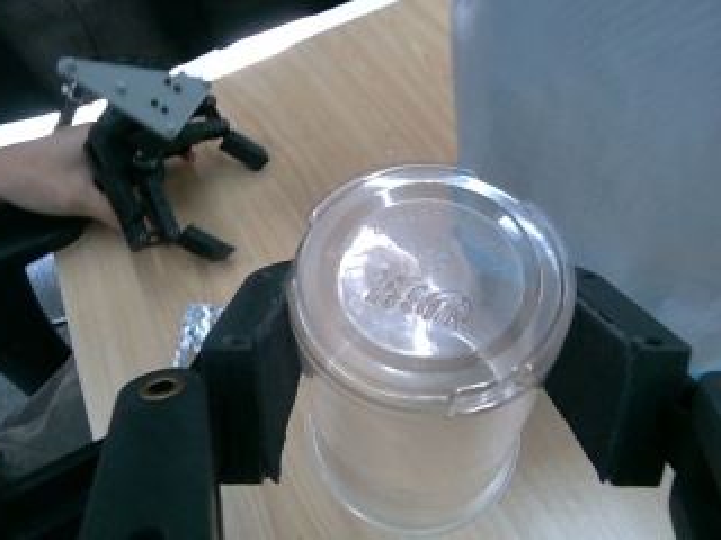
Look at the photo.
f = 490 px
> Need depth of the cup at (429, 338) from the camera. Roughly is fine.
0.08 m
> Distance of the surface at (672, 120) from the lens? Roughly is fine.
0.12 m
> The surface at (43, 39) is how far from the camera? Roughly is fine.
1.07 m
